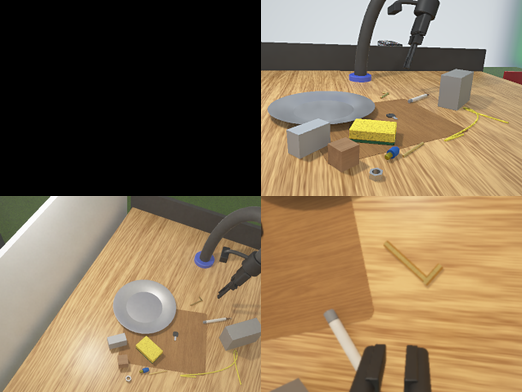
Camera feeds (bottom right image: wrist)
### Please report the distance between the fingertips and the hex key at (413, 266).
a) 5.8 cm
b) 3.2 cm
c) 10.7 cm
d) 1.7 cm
c) 10.7 cm

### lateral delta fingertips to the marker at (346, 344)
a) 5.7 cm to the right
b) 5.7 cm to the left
b) 5.7 cm to the left

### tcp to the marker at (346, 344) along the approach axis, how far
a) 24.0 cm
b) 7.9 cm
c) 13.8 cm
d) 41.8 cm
b) 7.9 cm

